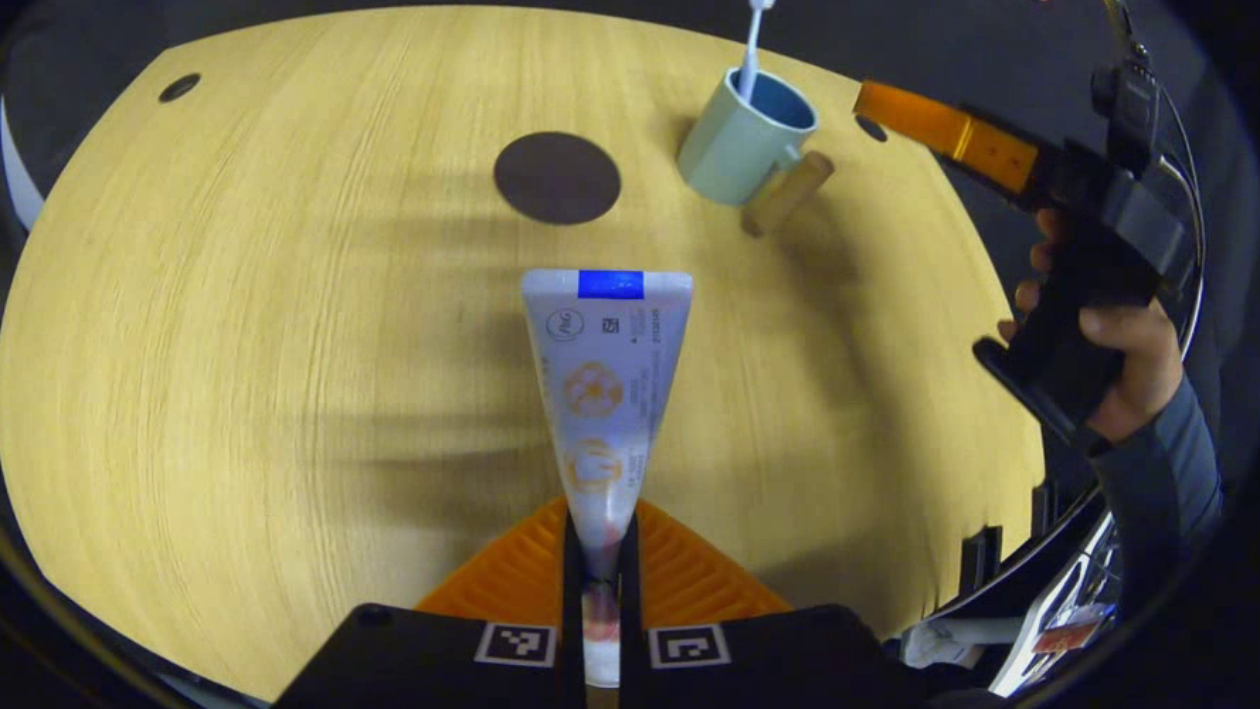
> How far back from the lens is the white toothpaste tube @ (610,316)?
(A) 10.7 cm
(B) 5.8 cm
A
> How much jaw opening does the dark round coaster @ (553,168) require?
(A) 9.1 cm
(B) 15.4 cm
A
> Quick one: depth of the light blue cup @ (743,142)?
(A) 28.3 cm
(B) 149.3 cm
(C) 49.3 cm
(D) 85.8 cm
A
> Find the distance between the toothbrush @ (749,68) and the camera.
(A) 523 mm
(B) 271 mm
B
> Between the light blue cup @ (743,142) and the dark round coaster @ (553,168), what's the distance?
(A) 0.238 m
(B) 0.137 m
B
